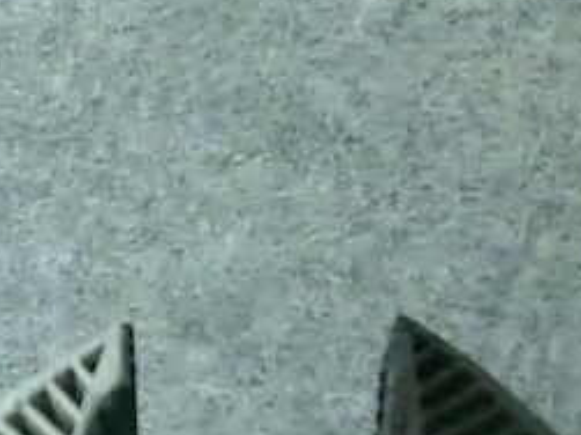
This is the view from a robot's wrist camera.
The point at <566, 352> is 0.000 meters above the tabletop.
